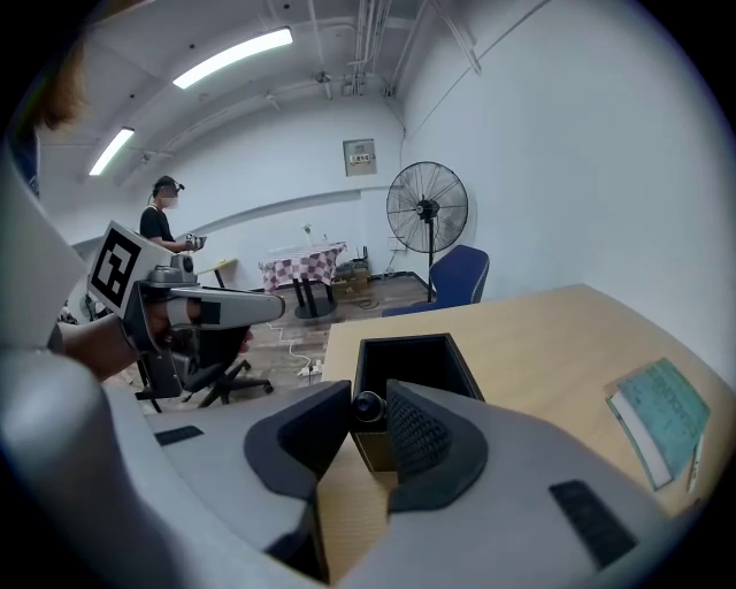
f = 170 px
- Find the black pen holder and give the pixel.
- x=405, y=358
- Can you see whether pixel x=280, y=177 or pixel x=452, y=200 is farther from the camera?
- Pixel x=280, y=177, it's more distant.
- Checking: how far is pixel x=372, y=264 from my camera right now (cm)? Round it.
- It's 282 cm away.
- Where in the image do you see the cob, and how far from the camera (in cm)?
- I can't tell, because I don't see any cob.
